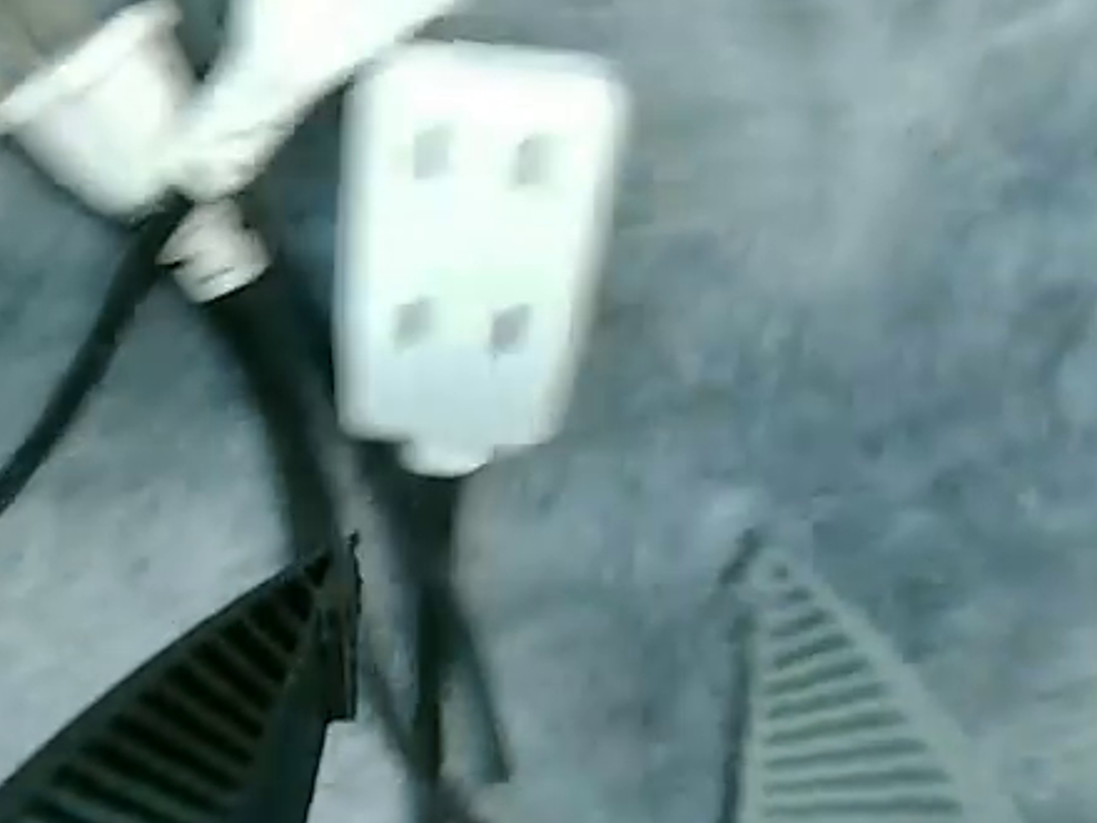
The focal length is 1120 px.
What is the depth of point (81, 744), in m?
0.10
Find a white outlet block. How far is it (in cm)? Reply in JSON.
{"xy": [482, 148], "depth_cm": 15.9}
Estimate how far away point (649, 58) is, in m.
0.16
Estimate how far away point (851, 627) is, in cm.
11.0
